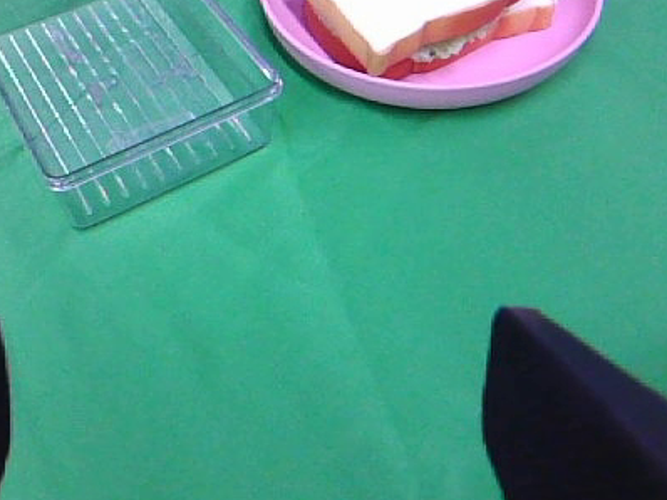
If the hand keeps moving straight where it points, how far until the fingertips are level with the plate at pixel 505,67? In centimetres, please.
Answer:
37.8 centimetres ahead.
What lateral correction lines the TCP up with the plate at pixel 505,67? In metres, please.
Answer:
For the plate at pixel 505,67: 0.162 metres to the right.
